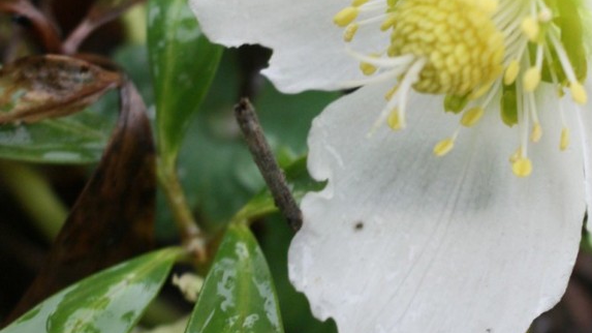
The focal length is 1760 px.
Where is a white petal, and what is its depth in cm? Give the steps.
Pixel: (431, 240)
Edges: (314, 308), (582, 152)
Apparent size = √((582 - 314)² + (308 - 152)²) = 310 px
Actual size ≈ 3.3 cm
Depth = focal length × actual size / apparent size = 1760 × 3.3 / 310 = 18.7 cm
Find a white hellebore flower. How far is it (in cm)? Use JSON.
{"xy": [433, 73], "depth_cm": 19.0}
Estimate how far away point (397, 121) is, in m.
0.192
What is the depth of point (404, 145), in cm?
19.8
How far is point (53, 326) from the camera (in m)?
0.181
